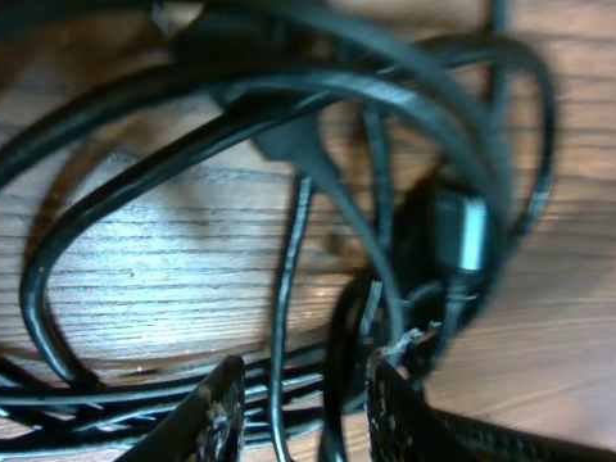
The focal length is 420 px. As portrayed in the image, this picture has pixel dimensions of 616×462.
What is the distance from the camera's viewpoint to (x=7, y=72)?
66 mm

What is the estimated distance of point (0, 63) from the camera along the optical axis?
65mm

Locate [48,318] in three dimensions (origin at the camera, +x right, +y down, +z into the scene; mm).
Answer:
(-63, 21, 102)

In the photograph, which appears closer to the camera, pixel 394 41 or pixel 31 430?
pixel 394 41

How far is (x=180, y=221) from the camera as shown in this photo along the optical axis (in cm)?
9.5

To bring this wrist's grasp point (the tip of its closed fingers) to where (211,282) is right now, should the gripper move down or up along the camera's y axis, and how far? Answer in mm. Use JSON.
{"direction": "up", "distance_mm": 20}

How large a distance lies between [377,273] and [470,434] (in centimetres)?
6.2

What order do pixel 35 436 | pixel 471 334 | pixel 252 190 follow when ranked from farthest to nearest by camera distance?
pixel 471 334 > pixel 35 436 > pixel 252 190

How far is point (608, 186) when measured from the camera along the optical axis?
13.3 cm

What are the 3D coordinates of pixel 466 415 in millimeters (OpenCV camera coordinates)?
(93, 108, 241)

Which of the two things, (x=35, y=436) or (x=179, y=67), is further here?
(x=35, y=436)

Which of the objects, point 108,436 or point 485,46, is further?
point 108,436

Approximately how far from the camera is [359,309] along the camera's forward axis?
129mm

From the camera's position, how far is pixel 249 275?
0.11 m

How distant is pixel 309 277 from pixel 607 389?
0.970ft

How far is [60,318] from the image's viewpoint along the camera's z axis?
0.10m

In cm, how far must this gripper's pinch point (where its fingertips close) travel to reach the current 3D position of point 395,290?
3.7

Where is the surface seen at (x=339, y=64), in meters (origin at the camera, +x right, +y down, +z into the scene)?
(0.005, -0.029, 0.072)

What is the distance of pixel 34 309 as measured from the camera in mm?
95

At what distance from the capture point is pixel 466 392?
21.7 centimetres

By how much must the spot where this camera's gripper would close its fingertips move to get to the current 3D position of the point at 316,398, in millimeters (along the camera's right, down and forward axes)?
(3, 31, 66)

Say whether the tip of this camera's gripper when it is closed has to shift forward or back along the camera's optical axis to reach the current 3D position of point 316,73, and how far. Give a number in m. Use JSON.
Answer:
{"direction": "back", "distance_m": 0.024}

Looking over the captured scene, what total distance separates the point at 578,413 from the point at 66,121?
1.262ft

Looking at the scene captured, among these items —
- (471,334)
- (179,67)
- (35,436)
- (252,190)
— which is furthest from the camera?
(471,334)

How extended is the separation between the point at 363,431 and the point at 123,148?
0.619 ft

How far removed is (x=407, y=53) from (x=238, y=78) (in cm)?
3.2

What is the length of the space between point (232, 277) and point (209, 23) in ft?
0.21
